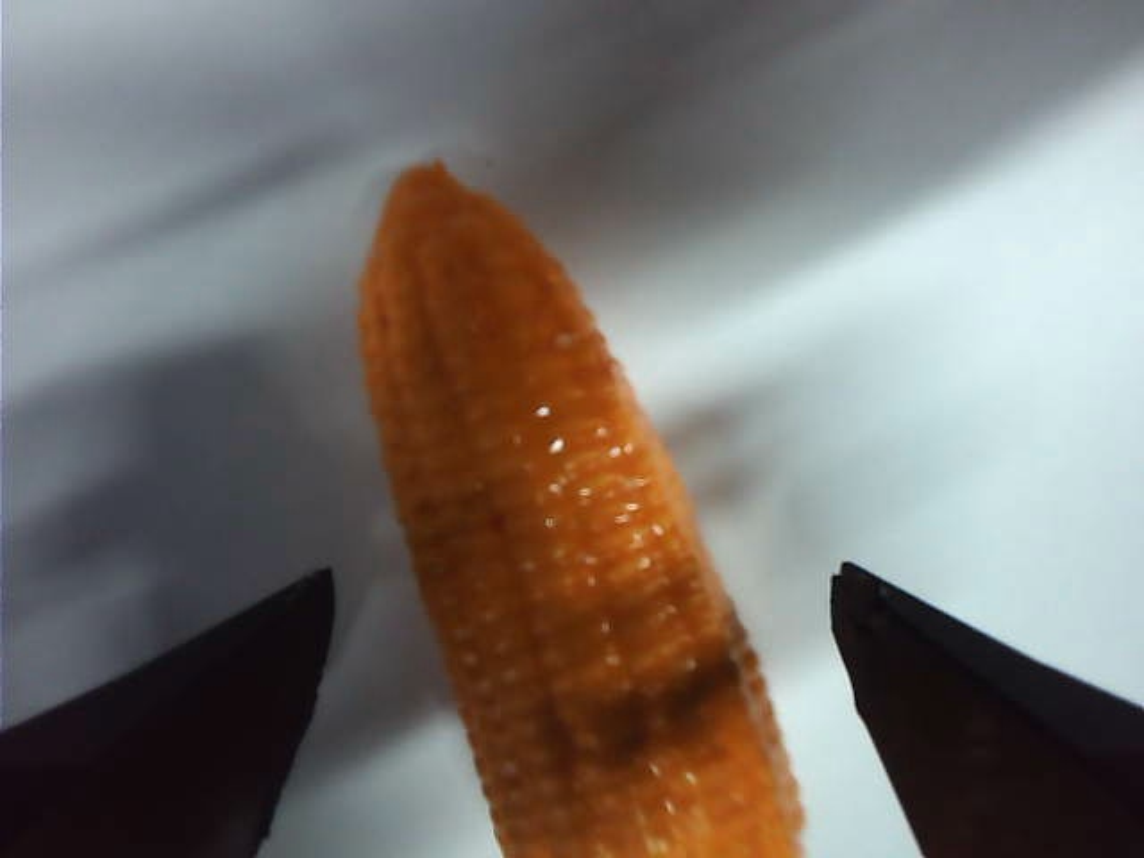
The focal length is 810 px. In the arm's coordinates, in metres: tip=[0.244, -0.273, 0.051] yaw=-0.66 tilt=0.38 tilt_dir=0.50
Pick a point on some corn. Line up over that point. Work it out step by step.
Corn: pixel (563, 592)
Spot straight below the gripper: (585, 594)
Offset right in the picture ≈ -0.005 m
Offset up in the picture ≈ 0.003 m
Picture right, in the arm's axes = (cos(yaw), sin(yaw)) = (cos(-0.66), sin(-0.66)) = (0.790, -0.613)
Picture up, in the arm's axes = (-sin(yaw), cos(yaw)) = (0.613, 0.790)
Move = offset right × picture right + offset up × picture up = -0.005 × (0.790, -0.613) + 0.003 × (0.613, 0.790) = (-0.002, 0.005) m
Goal = tip + move = (0.244, -0.273) + (-0.002, 0.005) = (0.242, -0.268) m
Length of the move = √((-0.002)² + 0.005²) = 0.005 m
Lined up already (within 0.02 m)? 0.005 < 0.02, so yes
